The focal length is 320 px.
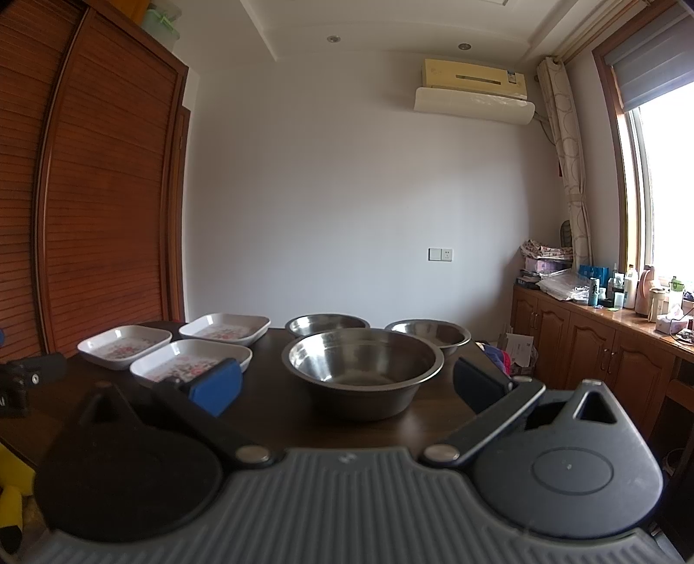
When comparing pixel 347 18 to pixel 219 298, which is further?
pixel 219 298

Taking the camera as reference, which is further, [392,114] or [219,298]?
[219,298]

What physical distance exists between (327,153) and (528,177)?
4.964 feet

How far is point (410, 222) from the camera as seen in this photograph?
2179 mm

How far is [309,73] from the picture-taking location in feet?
6.833

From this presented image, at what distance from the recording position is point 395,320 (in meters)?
2.270

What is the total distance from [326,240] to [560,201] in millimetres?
1838

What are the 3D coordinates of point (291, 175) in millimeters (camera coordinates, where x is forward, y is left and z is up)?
(2198, 420, 787)

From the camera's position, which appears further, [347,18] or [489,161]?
[489,161]

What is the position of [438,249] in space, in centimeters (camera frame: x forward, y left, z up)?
(218.5, -62.1, 24.5)

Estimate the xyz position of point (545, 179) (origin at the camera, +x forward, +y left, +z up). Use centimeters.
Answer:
(203.8, -150.3, 80.2)

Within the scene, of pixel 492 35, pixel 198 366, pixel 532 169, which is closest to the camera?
pixel 198 366

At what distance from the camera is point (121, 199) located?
972 mm

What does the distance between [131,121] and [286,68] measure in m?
1.614

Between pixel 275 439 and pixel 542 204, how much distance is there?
97.49 inches

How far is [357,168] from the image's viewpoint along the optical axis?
2.159 m

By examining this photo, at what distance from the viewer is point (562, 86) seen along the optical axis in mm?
1562

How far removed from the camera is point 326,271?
226.7 cm

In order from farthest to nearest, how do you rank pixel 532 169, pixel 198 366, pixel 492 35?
1. pixel 532 169
2. pixel 492 35
3. pixel 198 366

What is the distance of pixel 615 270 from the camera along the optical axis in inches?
55.42

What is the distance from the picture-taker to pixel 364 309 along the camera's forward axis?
7.482 feet

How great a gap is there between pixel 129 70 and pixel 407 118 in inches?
72.30

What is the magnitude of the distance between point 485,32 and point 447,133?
2.840 feet
